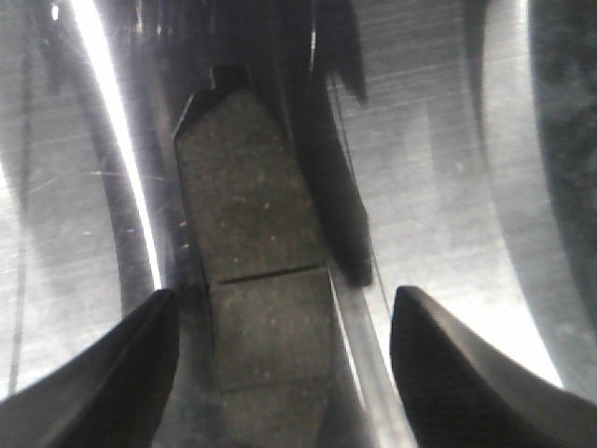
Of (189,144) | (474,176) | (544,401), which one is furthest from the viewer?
(474,176)

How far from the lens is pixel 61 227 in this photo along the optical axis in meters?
0.14

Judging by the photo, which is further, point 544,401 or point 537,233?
point 537,233

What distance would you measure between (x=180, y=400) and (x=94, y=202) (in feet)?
0.21

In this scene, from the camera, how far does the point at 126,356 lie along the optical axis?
0.275 ft

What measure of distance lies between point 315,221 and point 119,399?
0.224 ft

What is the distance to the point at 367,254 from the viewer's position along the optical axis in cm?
14.6

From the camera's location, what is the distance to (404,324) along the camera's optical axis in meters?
0.11

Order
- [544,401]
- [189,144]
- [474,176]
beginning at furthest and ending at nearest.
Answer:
[474,176] → [189,144] → [544,401]

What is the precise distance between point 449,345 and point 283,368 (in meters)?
0.06

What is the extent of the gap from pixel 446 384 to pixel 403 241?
63 mm

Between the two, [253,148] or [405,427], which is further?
[405,427]

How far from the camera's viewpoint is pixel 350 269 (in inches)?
5.71

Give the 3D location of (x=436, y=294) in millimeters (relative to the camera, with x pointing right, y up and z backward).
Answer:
(50, -29, -150)

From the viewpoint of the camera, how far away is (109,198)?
139 mm

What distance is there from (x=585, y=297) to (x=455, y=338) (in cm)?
9.2

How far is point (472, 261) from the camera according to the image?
0.15 metres

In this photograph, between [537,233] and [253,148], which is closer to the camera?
[253,148]

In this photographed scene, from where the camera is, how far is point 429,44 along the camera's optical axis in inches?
5.47

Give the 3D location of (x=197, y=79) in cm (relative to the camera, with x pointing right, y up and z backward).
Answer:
(-2.4, 3.5, -13.0)

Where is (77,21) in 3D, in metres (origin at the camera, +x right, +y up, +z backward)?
(-0.057, 0.051, -0.130)

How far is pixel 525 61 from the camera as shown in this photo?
0.14 m

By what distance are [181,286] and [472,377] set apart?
8.6 cm
